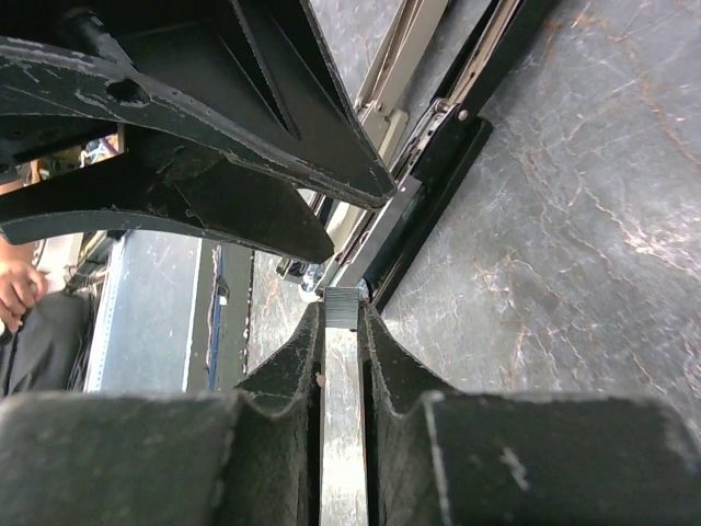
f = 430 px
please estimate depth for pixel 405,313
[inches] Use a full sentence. Along the camera's viewing axis, pixel 405,313 is 10.2 in out.
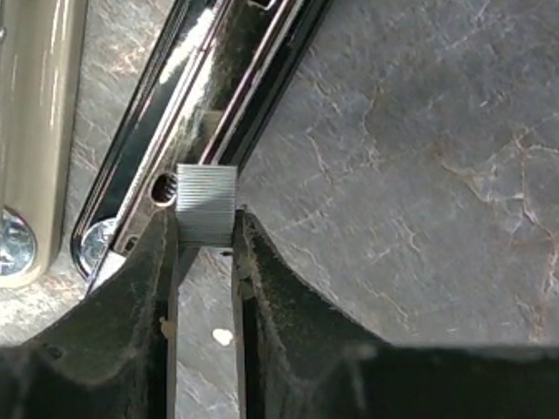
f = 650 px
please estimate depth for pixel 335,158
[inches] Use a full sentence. Along the camera's viewing axis, pixel 335,158 is 7.0 in out.
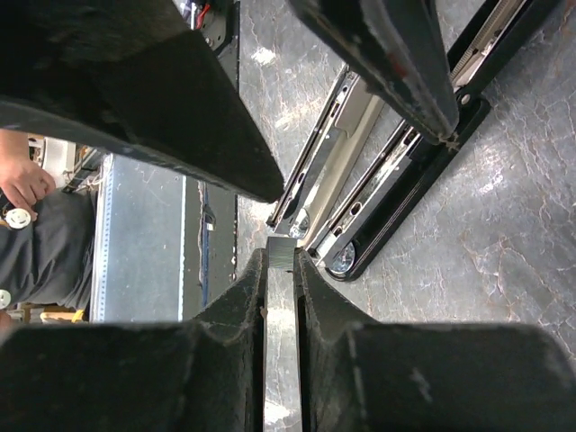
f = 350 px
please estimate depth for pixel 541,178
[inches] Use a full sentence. Along the camera's viewing axis, pixel 541,178 is 6.9 in out.
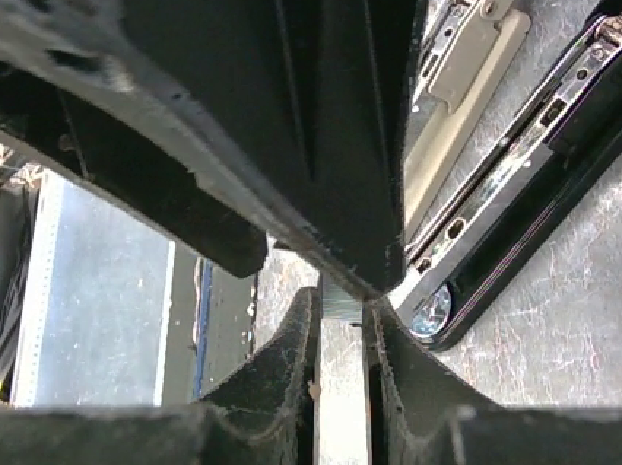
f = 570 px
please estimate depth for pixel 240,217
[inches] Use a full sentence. Along the camera's viewing axis, pixel 240,217 is 6.1 in out.
